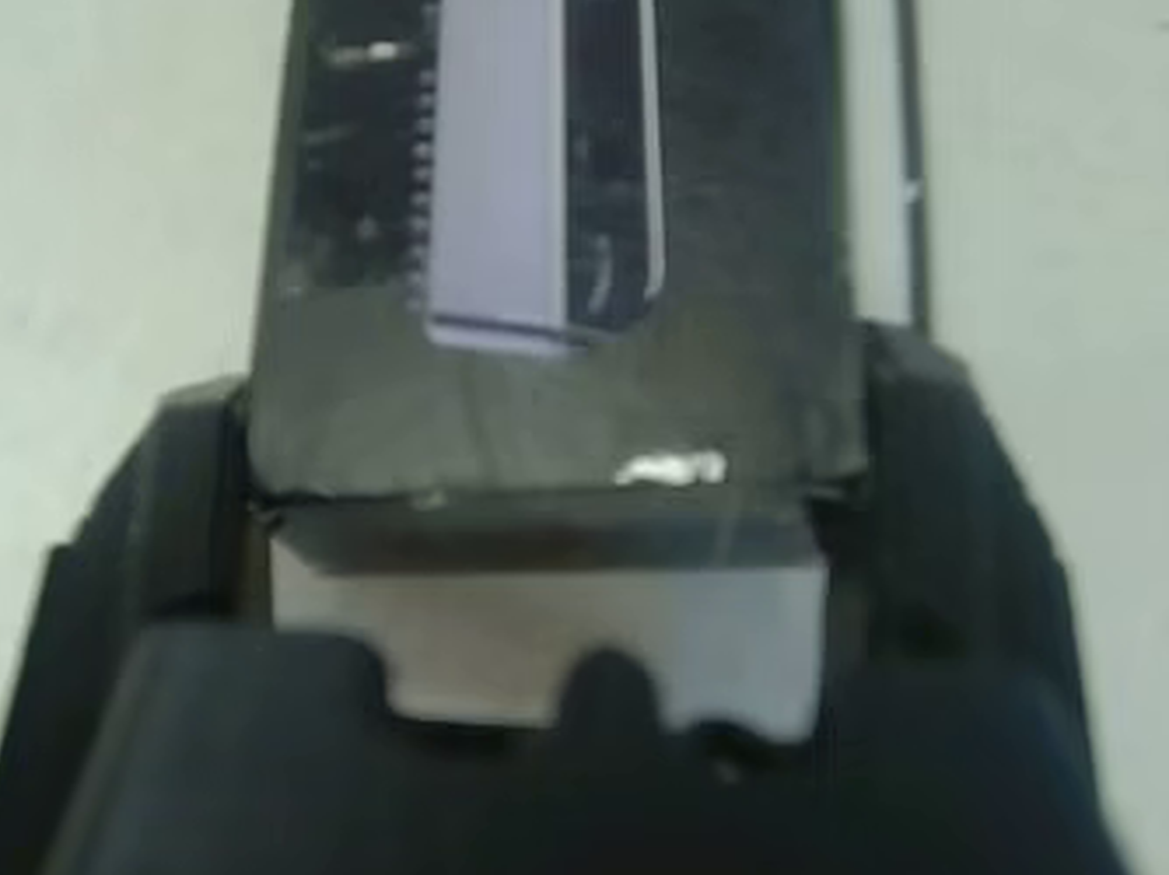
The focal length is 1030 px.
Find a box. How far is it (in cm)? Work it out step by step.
Pixel: (554, 341)
Edges: (285, 102), (827, 91)
Span in the image = √((827 − 285)² + (102 − 91)²) = 542 px
Physical span ≈ 5.2 cm
Depth = focal length × physical span ÷ span in the image = 1030 × 5.2 ÷ 542 = 9.9 cm
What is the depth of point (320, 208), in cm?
9.7
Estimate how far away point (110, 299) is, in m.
0.142
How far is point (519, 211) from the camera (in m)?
0.095
